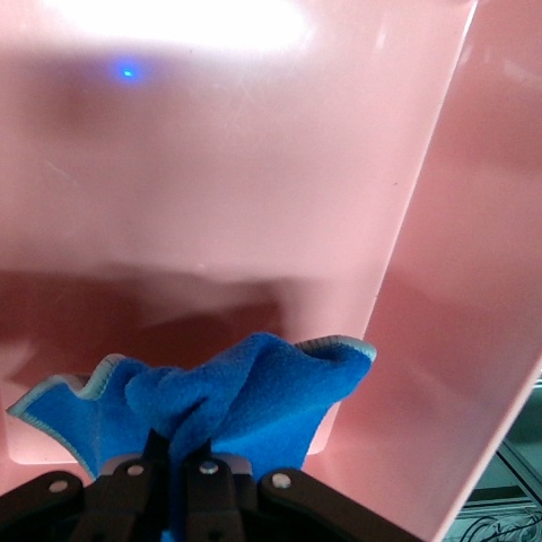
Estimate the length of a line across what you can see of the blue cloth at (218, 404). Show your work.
Real size: about 12.4 cm
Edge pixels: (18, 401), (329, 407)
Size in the image = sqrt((329 - 18)^2 + (407 - 401)^2) = 311 px
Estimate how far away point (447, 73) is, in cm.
20.6
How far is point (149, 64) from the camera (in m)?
0.187
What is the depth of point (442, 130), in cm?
21.4
